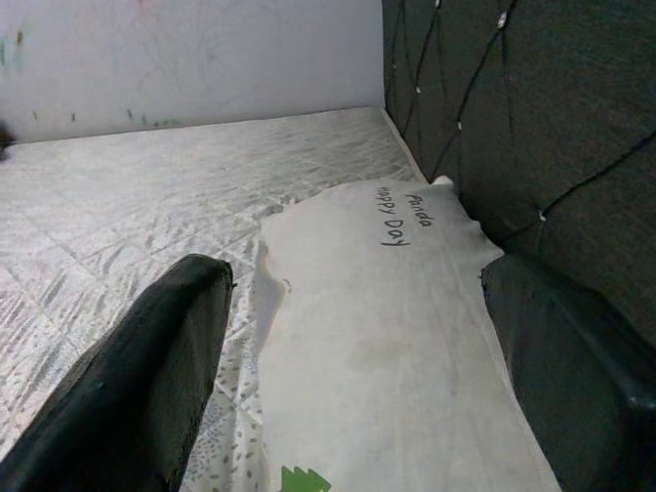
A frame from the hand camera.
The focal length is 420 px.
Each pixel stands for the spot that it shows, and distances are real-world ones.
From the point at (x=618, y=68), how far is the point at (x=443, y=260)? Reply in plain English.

I'd say 22.1 cm.

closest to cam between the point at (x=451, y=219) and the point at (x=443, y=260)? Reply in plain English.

The point at (x=443, y=260), by the look of it.

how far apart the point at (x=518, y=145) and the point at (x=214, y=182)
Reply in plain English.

approx 71.1 cm

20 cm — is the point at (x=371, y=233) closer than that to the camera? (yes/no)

no

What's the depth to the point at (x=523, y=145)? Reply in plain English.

48.5 cm.

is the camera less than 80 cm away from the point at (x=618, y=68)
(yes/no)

yes

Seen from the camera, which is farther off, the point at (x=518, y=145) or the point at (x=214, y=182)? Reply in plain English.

The more distant is the point at (x=214, y=182).

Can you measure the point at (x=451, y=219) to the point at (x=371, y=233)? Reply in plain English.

I get 11.1 cm.

